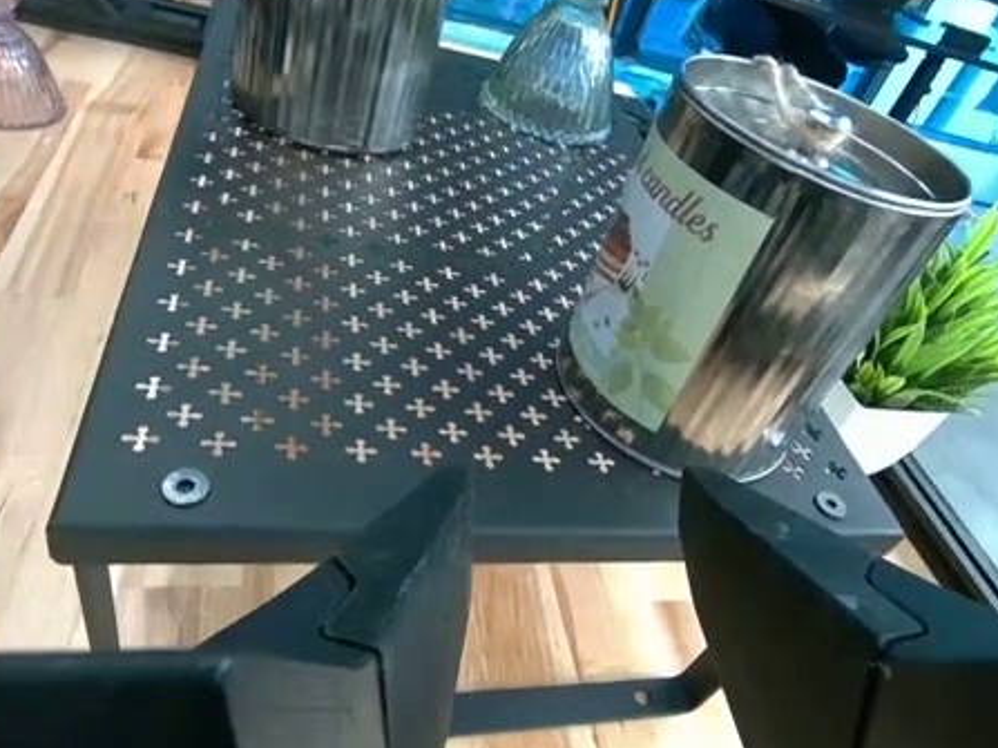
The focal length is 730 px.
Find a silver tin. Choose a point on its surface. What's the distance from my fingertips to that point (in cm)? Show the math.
Where the fingertips would meet: pixel (590, 492), depth ~ 10.9 cm
Silver tin: pixel (787, 215), depth ~ 15.1 cm
Forward = object depth - fingertip depth = 15.1 - 10.9 = 4.2 cm
Right of the fingertips ~ 4.5 cm
Down from the fingertips ~ -5.1 cm
Straight-line distance = sqrt(forward**2 + right**2 + down**2) = sqrt(4.2**2 + 4.5**2 + (-5.1)**2) = 8.0 cm
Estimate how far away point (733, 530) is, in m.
0.086
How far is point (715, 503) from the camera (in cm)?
9.1
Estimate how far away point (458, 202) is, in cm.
28.3
